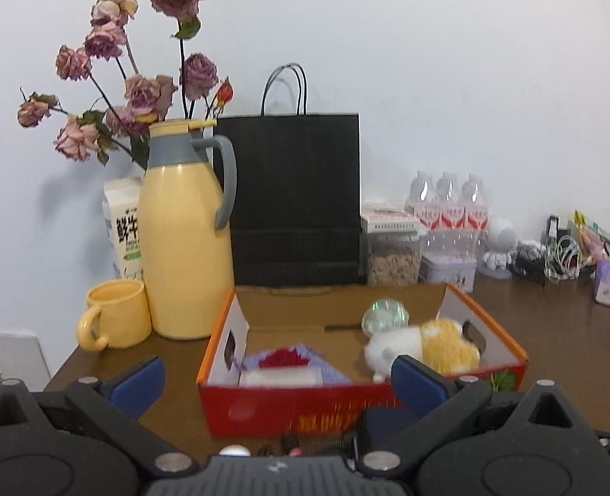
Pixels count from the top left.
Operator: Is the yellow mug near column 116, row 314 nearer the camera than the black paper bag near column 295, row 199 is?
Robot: Yep.
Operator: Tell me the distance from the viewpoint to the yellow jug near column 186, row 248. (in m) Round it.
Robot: The z-distance from the camera to the yellow jug near column 186, row 248 is 0.47 meters.
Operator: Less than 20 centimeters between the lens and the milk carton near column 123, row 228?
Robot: Nope.
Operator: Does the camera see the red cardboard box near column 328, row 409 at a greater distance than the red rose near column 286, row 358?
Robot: Nope.
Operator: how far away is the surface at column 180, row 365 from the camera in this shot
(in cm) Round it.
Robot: The surface at column 180, row 365 is at a depth of 43 centimeters.
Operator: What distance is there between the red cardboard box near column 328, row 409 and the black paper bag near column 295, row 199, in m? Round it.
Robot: The 3D distance between the red cardboard box near column 328, row 409 and the black paper bag near column 295, row 199 comes to 0.39 meters.
